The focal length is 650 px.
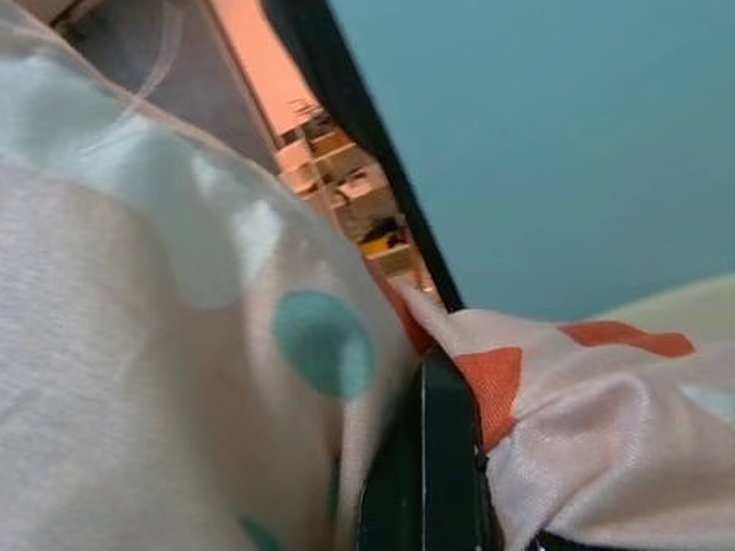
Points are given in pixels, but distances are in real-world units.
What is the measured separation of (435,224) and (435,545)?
1.732ft

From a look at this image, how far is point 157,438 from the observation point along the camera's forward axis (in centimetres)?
7.1

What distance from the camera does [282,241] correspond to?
0.096 metres

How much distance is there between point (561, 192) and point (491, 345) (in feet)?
1.521

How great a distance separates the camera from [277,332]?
87 millimetres

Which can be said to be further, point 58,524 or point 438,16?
point 438,16

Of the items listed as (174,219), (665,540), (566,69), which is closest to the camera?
(665,540)

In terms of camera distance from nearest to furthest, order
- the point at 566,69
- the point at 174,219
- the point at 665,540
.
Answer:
the point at 665,540, the point at 174,219, the point at 566,69

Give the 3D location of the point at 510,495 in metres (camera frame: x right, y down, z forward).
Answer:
(0.016, 0.024, 0.070)

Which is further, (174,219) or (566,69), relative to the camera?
(566,69)

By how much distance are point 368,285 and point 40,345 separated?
0.044m

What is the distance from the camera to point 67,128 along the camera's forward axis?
9.9 centimetres

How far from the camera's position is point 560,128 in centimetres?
50.7

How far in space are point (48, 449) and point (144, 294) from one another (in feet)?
0.065

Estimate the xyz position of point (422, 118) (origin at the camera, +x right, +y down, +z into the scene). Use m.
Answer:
(0.048, -0.135, 0.555)

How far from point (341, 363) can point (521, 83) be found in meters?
0.467

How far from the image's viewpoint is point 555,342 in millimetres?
94

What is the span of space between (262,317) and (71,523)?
0.105 feet

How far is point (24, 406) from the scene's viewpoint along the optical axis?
0.072 m

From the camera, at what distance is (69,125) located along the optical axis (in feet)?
0.327

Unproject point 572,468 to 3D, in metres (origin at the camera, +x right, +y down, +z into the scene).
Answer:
(0.022, 0.021, 0.068)

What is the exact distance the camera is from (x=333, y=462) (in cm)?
8.3
